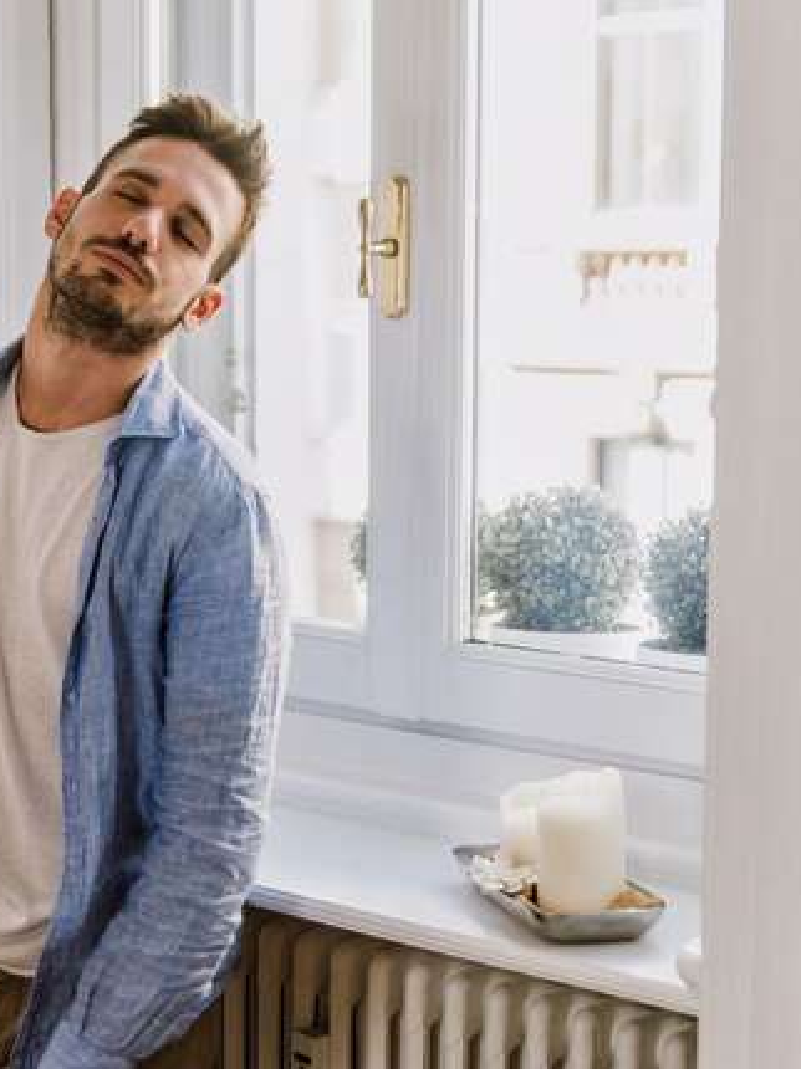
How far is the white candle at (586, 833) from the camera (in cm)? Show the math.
Opposite edges: (582, 770), (579, 914)
Real span ≈ 13.2 cm
Apparent span = √((582 - 579)² + (914 - 770)²) = 144 px
Focal length ≈ 2240 px
Depth = focal length · real span / apparent span = 2240 · 13.2 / 144 = 205.3 cm
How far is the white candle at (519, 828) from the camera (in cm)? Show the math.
Opposite edges: (529, 781), (518, 867)
Real span ≈ 8.5 cm
Apparent span = √((529 - 518)² + (867 - 781)²) = 87 px
Depth = focal length · real span / apparent span = 2240 · 8.5 / 87 = 218.9 cm
